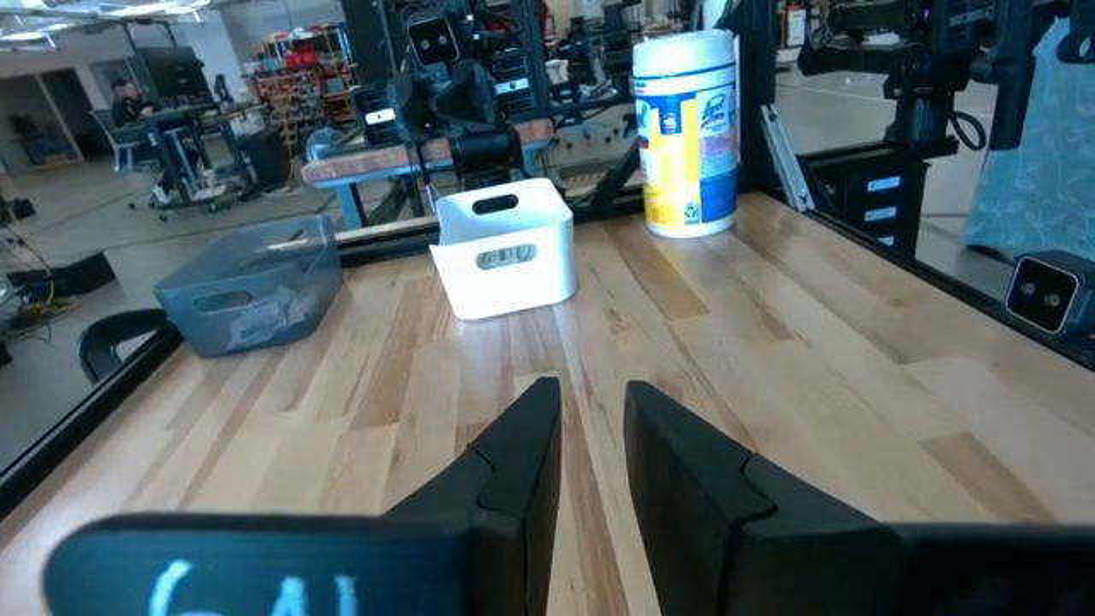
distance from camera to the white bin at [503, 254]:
51.5 cm
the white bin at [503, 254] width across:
13.0 cm
